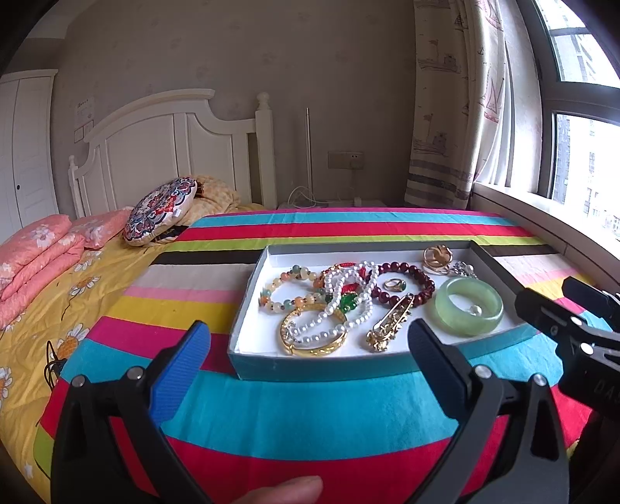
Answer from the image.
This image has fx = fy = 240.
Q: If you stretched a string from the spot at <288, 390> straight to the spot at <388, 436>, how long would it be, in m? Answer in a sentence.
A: The real-world distance between the spot at <288, 390> and the spot at <388, 436> is approximately 0.078 m.
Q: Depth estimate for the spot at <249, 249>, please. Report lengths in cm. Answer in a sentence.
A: The distance between the lens and the spot at <249, 249> is 36.0 cm.
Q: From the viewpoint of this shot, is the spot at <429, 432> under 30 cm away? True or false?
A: True.
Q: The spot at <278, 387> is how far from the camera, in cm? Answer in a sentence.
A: In this image, the depth of the spot at <278, 387> is roughly 15.4 cm.
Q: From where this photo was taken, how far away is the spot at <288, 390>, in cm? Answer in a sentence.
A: Along the camera's viewing axis, the spot at <288, 390> is 15.2 cm out.
